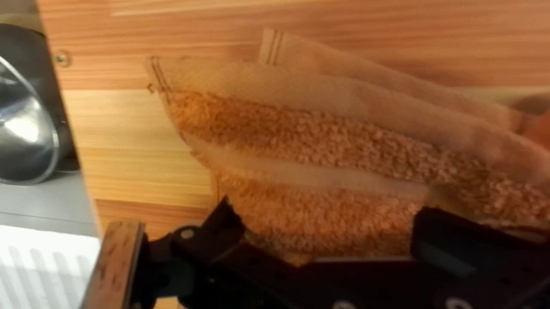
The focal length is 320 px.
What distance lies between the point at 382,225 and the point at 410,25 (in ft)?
0.248

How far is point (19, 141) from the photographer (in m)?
0.271

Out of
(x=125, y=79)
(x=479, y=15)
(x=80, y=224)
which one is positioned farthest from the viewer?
(x=80, y=224)

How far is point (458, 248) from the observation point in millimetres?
108

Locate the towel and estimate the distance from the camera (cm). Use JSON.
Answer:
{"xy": [310, 133], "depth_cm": 12.1}

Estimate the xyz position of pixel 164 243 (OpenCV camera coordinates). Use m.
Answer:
(-0.037, 0.030, 0.106)

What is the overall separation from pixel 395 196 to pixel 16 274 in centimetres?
25.9

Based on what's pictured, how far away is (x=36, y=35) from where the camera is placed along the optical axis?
0.236 m

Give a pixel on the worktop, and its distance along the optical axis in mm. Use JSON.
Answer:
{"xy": [138, 128], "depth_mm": 155}

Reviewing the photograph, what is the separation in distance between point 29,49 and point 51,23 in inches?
4.06

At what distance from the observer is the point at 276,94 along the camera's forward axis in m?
0.122

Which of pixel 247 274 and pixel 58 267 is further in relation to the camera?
pixel 58 267

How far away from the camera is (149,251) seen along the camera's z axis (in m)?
0.103

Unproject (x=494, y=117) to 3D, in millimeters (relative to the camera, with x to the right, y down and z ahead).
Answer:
(81, -14, 116)

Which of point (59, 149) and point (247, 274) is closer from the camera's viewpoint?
point (247, 274)

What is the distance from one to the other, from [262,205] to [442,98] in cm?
7.9

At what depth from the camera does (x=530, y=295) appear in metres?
0.072

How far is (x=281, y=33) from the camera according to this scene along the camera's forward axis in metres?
0.122

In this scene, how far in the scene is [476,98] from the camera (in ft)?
0.384
